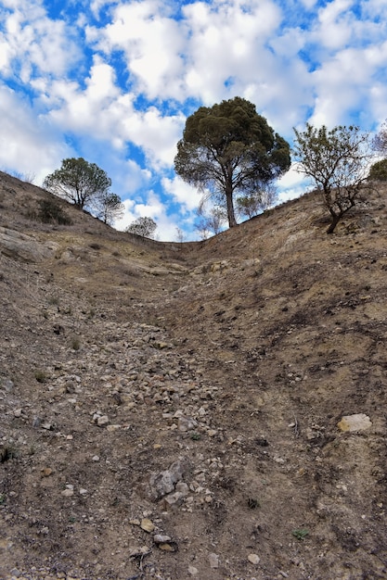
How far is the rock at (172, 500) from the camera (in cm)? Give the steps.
Edge pixels: (163, 506), (184, 496)
Real size ≈ 25.8 cm
Size in the image = √((184 − 163)² + (506 − 496)²) = 23 px
Focal length ≈ 340 px
Distance = focal length × real size ÷ size in the image = 340 × 25.8 ÷ 23 = 381.4 cm
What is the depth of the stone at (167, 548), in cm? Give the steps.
Edge pixels: (158, 546), (176, 549)
Real size ≈ 17.6 cm
Size in the image = √((176 − 158)² + (549 − 546)²) = 18 px
Distance = focal length × real size ÷ size in the image = 340 × 17.6 ÷ 18 = 332.4 cm
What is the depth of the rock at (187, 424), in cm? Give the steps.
Edge pixels: (177, 424), (197, 424)
Real size ≈ 30.4 cm
Size in the image = 197 − 177 = 20 px
Distance = focal length × real size ÷ size in the image = 340 × 30.4 ÷ 20 = 516.8 cm
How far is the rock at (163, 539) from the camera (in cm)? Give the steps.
Edge pixels: (153, 538), (171, 539)
Real size ≈ 17.7 cm
Size in the image = √((171 − 153)² + (539 − 538)²) = 18 px
Distance = focal length × real size ÷ size in the image = 340 × 17.7 ÷ 18 = 334.3 cm
